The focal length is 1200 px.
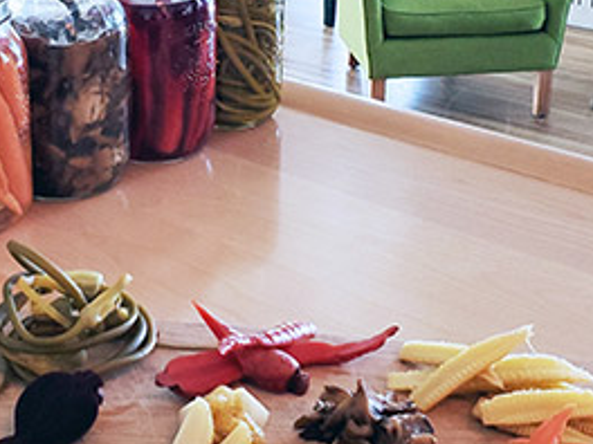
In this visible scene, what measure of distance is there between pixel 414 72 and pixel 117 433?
3.20m

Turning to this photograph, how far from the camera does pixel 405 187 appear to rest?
3.80 feet

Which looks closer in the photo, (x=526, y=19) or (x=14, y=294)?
(x=14, y=294)

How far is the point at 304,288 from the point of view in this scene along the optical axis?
0.96m

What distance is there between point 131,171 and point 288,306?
0.30 m

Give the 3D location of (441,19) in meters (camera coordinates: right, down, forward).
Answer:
(0.45, -0.64, 3.80)

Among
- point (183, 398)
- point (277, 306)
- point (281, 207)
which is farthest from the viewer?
point (281, 207)

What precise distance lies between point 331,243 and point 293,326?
0.20 metres

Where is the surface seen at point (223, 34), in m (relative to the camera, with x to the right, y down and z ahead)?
(-0.07, -0.19, 1.21)

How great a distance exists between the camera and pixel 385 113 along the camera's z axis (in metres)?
1.30

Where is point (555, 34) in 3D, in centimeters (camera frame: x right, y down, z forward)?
(83, -60, 390)

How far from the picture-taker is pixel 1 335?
81cm

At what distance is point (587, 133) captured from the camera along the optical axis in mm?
3935

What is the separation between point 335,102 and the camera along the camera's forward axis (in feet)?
4.40

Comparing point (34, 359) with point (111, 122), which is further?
point (111, 122)

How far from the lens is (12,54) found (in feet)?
3.17

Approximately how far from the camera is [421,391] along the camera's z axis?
2.57 ft

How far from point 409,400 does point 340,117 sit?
59 cm

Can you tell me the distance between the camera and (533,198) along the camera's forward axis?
45.2 inches

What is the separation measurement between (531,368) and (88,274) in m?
0.32

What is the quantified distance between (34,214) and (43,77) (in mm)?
127

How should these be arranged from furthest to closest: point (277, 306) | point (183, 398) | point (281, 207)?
point (281, 207), point (277, 306), point (183, 398)
